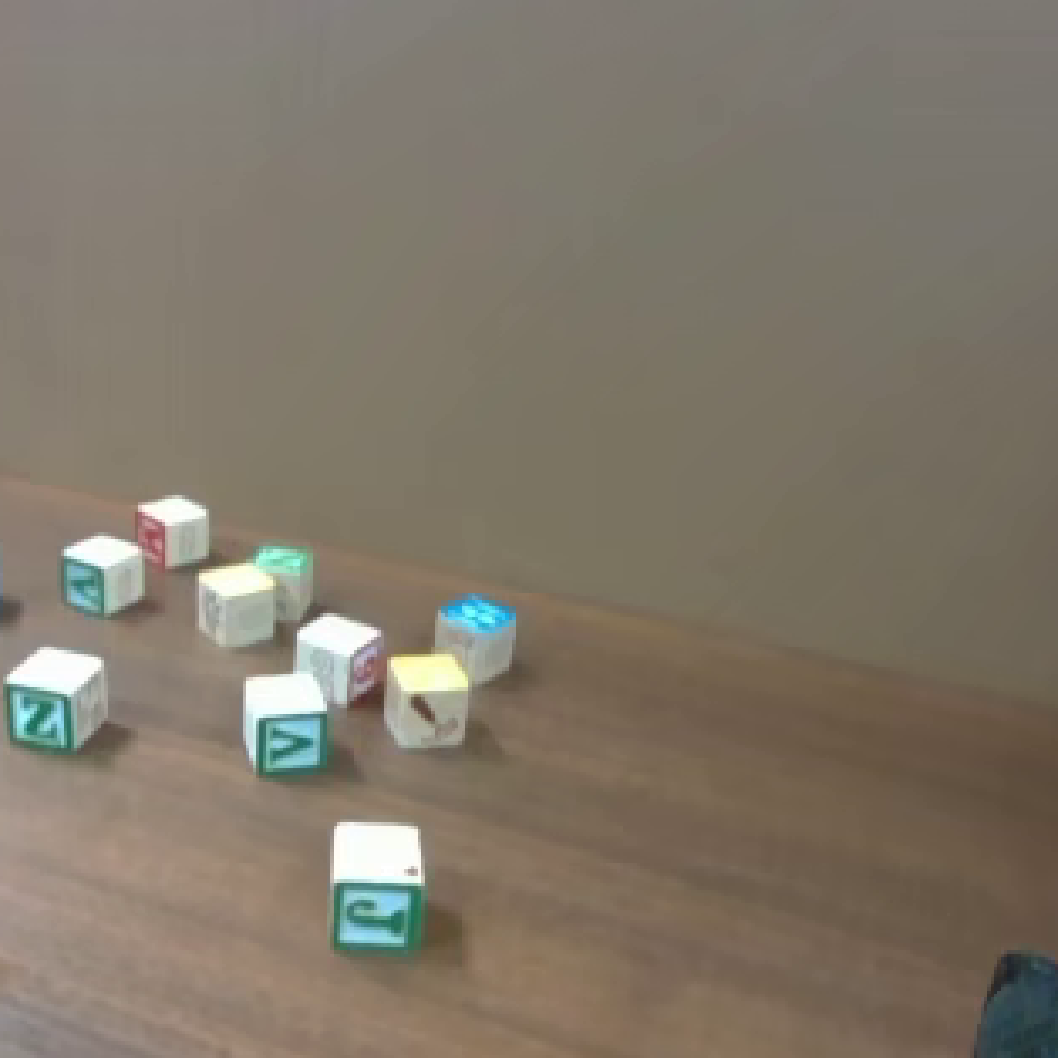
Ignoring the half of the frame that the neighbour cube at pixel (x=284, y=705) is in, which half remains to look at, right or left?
right

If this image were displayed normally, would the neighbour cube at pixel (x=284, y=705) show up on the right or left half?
left

